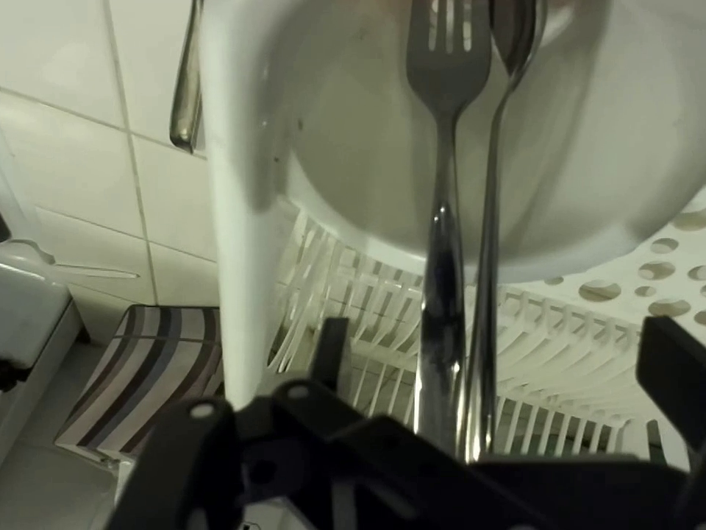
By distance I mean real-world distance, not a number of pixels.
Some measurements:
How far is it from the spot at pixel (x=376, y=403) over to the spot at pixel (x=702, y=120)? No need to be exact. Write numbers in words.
forty-six centimetres
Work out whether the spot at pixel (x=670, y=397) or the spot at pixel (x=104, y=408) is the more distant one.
the spot at pixel (x=104, y=408)
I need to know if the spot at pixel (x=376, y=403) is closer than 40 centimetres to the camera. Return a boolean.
false
